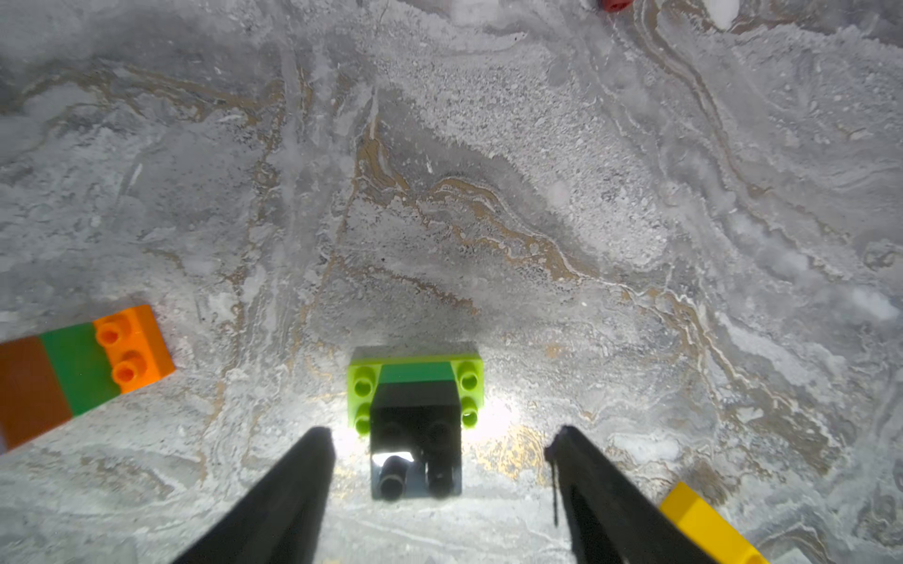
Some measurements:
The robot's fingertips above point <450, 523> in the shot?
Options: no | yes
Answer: yes
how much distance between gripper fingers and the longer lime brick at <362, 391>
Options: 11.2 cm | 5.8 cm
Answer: 5.8 cm
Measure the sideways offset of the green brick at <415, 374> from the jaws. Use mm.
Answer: left 13 mm
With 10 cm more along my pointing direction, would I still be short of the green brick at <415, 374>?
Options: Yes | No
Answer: No
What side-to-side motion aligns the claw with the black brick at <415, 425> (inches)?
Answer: left 0.4 in
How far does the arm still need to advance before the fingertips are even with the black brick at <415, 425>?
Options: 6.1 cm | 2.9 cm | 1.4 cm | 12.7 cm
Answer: 1.4 cm
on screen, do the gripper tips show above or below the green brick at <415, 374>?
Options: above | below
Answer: below
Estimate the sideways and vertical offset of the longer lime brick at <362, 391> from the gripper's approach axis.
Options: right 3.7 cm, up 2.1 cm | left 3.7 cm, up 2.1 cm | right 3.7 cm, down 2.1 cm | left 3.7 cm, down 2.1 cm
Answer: left 3.7 cm, down 2.1 cm
